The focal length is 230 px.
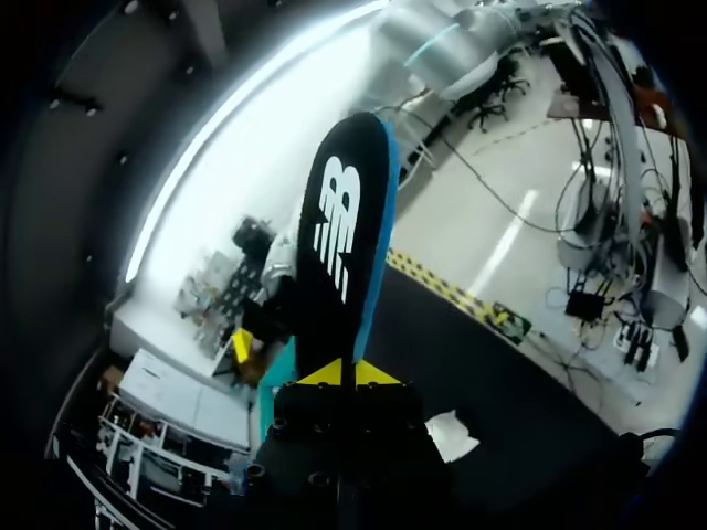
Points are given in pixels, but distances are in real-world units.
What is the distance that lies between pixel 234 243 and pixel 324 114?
202.5 cm

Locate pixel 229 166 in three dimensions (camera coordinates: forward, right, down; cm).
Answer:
(243.5, -155.6, -131.7)

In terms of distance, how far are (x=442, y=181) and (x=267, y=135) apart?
2.205 metres

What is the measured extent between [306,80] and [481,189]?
8.523 ft

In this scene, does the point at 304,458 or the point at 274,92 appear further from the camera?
the point at 274,92

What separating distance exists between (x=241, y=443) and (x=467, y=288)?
10.502 ft

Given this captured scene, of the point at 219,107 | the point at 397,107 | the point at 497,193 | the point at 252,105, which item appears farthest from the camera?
the point at 397,107

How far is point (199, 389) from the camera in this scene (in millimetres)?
2447

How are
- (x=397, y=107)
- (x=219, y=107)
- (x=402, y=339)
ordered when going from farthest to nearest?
1. (x=397, y=107)
2. (x=219, y=107)
3. (x=402, y=339)

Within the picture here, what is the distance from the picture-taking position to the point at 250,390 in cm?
291.8

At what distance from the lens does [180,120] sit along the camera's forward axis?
1823 millimetres

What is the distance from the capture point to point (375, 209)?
3.72 inches

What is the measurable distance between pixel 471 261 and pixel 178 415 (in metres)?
3.535

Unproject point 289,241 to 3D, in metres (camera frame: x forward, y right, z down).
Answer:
(0.491, -0.136, -0.064)

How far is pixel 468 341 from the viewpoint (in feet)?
1.484

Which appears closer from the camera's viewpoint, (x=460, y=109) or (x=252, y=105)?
(x=252, y=105)

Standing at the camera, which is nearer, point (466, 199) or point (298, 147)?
point (466, 199)

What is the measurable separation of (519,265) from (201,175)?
3408 mm

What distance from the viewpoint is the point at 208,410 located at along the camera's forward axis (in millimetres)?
2274

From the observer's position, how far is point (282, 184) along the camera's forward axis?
273.3cm

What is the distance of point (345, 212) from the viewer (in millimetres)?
115

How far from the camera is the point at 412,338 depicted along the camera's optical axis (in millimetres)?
584

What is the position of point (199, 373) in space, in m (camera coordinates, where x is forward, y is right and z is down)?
(2.655, -2.261, 1.522)
